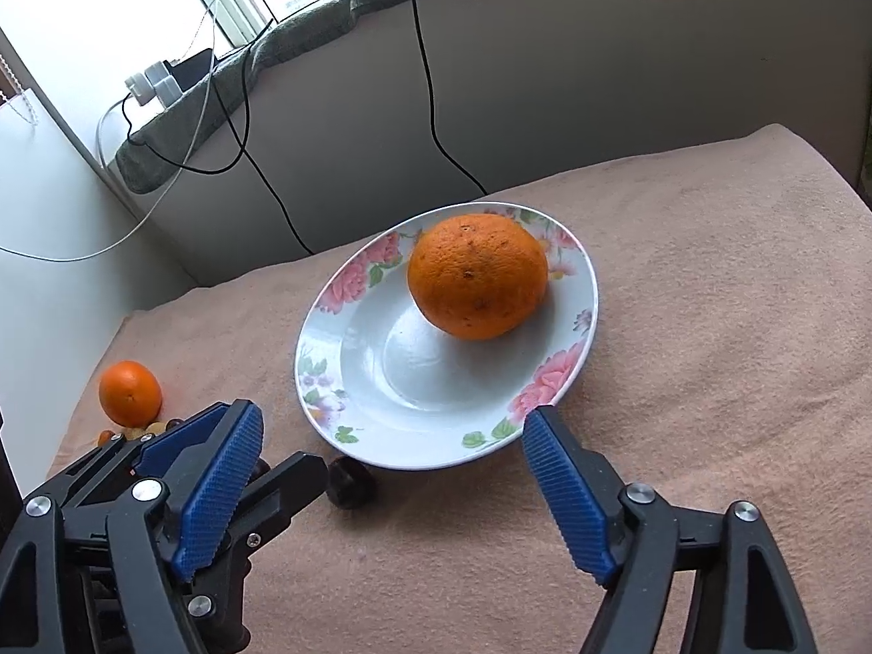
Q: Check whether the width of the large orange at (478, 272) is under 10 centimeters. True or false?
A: True.
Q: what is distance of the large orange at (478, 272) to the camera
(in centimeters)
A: 19.1 centimeters.
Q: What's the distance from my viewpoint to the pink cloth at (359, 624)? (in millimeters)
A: 148 millimeters.
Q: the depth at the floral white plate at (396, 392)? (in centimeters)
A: 23.2 centimeters.
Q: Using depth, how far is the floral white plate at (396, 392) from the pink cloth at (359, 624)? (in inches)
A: 5.2 inches.
